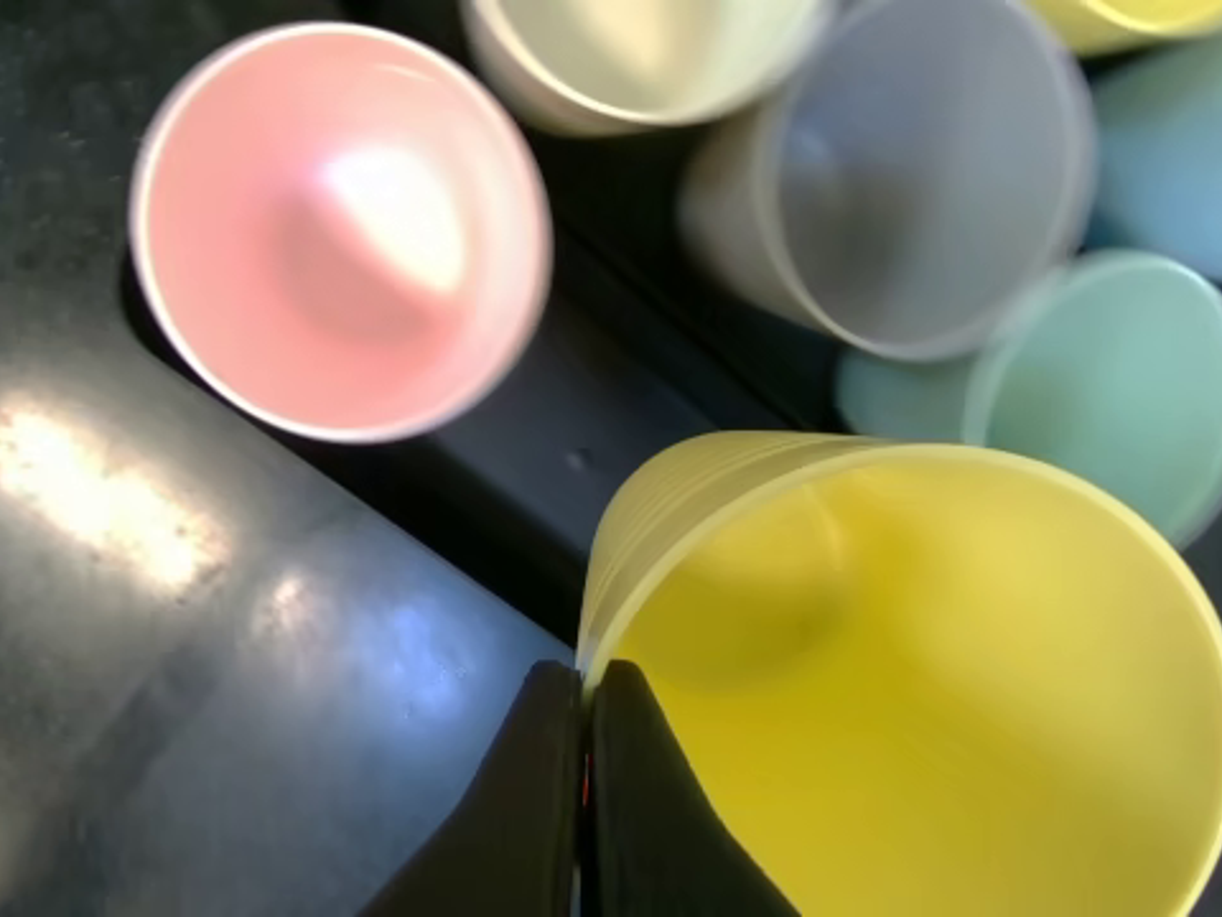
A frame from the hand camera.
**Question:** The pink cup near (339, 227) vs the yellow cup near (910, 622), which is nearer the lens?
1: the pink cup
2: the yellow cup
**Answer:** 2

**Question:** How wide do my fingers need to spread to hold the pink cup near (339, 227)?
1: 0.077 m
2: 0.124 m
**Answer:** 1

